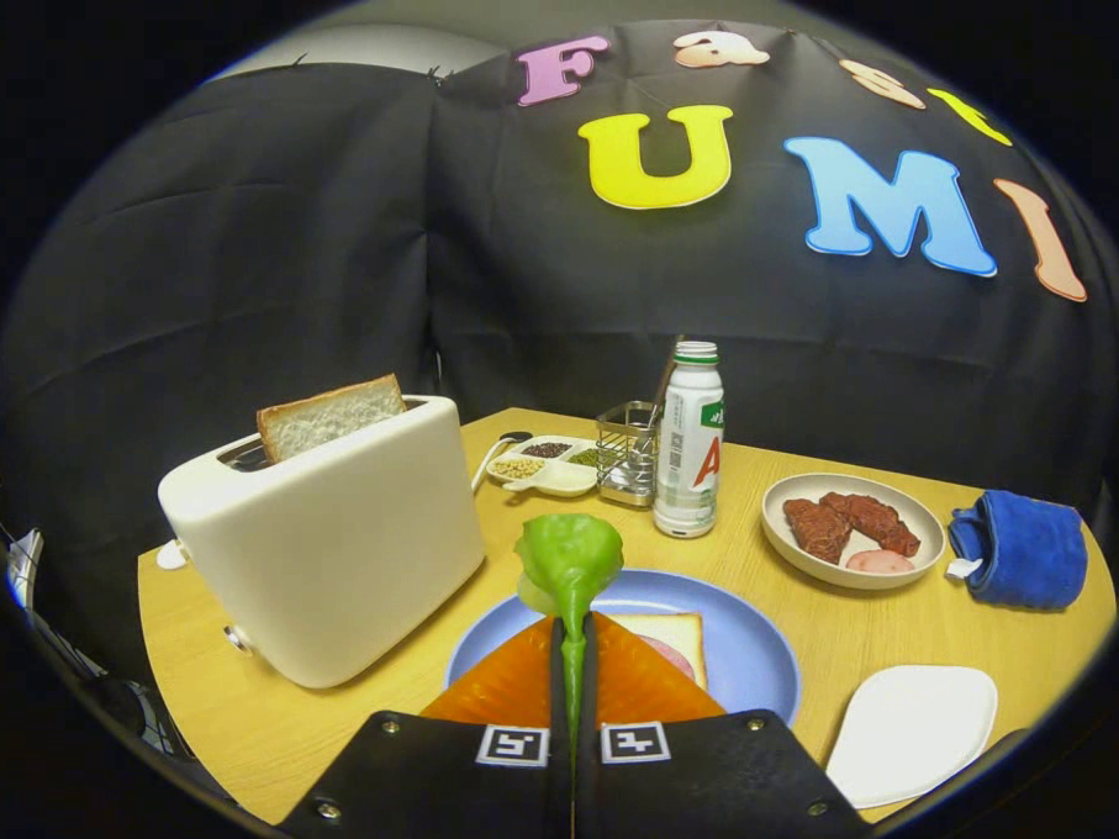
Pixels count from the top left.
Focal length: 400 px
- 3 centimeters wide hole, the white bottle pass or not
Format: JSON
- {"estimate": false}
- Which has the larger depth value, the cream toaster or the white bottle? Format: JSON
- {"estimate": "white bottle"}
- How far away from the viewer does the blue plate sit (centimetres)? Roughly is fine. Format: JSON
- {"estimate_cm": 21}
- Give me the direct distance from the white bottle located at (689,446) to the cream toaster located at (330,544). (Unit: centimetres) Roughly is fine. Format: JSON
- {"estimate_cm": 29}
